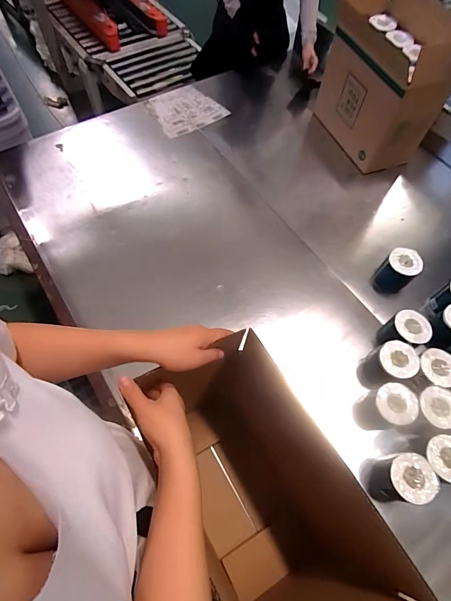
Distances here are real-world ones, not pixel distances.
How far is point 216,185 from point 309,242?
39.9 centimetres

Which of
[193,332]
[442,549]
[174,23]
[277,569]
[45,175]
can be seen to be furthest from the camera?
[174,23]

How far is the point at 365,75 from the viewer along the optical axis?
42.02 inches

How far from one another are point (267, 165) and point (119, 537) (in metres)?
1.396

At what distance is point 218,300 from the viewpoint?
1.018 metres

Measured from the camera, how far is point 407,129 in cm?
105.7

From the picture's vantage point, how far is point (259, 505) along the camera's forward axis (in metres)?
0.727

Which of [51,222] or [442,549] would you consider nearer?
[442,549]

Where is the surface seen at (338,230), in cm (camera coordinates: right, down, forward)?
(38.1, -23.6, 112.0)

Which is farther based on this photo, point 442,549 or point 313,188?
point 313,188

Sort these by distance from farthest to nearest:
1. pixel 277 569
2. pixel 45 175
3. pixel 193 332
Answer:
1. pixel 45 175
2. pixel 277 569
3. pixel 193 332

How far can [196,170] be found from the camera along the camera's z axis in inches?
48.37

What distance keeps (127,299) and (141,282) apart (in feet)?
0.224

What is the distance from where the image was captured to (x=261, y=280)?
1.021 m

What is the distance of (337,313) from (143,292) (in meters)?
0.579

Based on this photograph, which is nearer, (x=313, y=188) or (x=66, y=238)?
(x=66, y=238)

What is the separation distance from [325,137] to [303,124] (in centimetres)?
12.7

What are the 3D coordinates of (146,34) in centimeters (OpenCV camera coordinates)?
(-42.3, -142.7, 179.0)

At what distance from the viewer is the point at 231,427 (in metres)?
0.751

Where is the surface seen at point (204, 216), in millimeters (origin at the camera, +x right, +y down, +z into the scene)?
(-72, -288, 1144)

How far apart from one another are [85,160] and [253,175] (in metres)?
0.609

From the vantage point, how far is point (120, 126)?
50.07 inches

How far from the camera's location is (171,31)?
1.870 metres
